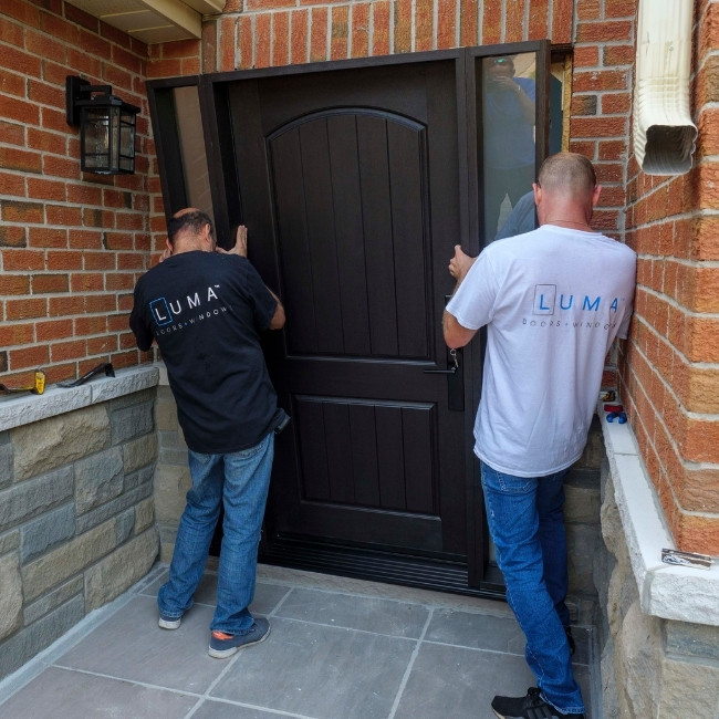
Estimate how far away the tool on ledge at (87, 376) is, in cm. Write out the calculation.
Edges: (57, 384), (114, 369)
Physical span ~ 26.0 cm
Span in the image = sqrt((114 - 57)**2 + (384 - 369)**2) = 59 px
Focal length ~ 690 px
Distance = focal length * physical span / span in the image = 690 * 26.0 / 59 = 304.1 cm
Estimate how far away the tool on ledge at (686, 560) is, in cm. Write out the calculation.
Edges: (661, 551), (718, 560)
Physical span ~ 11.5 cm
Span in the image = sqrt((718 - 661)**2 + (560 - 551)**2) = 58 px
Distance = focal length * physical span / span in the image = 690 * 11.5 / 58 = 136.8 cm
